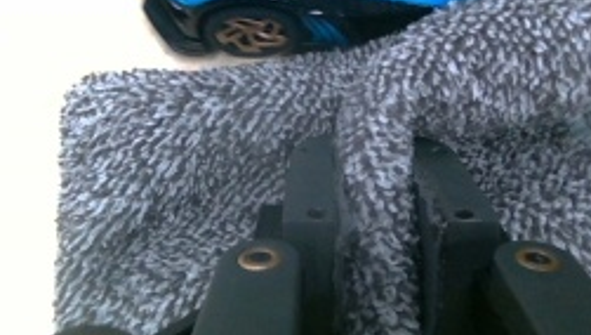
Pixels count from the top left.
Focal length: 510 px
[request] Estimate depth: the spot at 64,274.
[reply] Roughly 8.2 cm.
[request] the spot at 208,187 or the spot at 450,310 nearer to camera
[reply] The spot at 450,310, it seems.
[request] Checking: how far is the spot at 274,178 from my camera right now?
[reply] About 9.2 cm.
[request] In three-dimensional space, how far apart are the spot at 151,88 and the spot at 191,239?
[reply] Approximately 2.7 cm.
